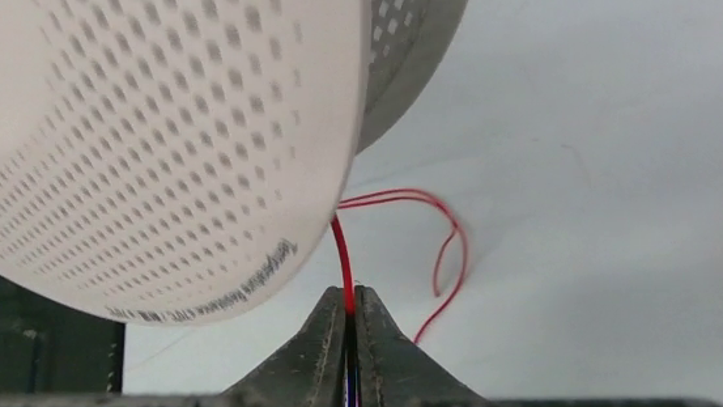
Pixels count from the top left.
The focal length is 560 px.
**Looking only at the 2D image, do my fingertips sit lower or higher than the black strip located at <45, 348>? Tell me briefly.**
In the 2D image, the fingertips appear higher than the black strip located at <45, 348>.

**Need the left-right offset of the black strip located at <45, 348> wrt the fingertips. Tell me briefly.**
Something like 8.1 inches to the left.

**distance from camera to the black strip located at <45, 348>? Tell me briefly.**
Approximately 14.8 inches.

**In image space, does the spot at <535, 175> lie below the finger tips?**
No.

